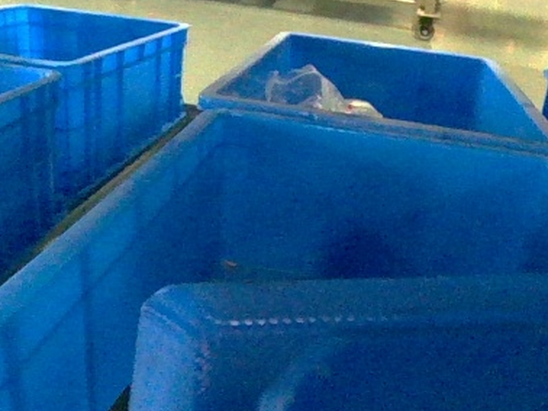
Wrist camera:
**Looking at this photo, what's the depth of the spot at x=34, y=169? (Unit: m) Format: JSON**
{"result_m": 0.581}

**Looking at this photo, what's the depth of the spot at x=129, y=87? (Unit: m) Format: JSON**
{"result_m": 0.805}

**Looking at this photo, what's the depth of the spot at x=16, y=304? (Unit: m) Format: JSON**
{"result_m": 0.243}

**Looking at this photo, what's the depth of the spot at x=455, y=122? (Unit: m) Format: JSON**
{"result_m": 0.940}

**Looking at this photo, what's the depth of the spot at x=176, y=63? (Unit: m) Format: JSON**
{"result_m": 0.972}

**Looking at this photo, what's the depth of the spot at x=16, y=231? (Unit: m) Format: JSON**
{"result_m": 0.564}

